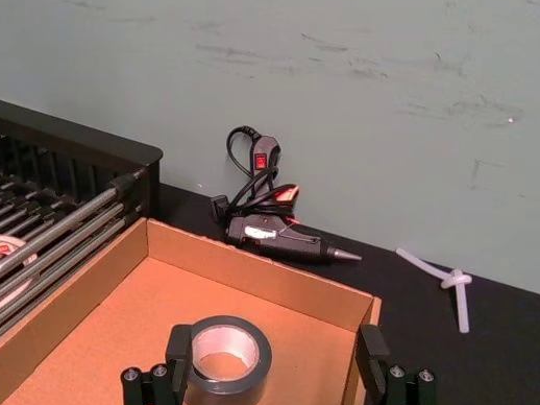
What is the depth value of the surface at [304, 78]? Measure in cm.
35.8 cm.
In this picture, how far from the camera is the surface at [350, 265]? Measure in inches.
15.1 in.
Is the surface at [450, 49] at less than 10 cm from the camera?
No.
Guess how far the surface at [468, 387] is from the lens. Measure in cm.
28.4 cm.
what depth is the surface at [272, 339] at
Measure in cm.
30.0 cm.
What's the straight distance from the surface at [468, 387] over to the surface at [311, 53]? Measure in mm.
281 mm.
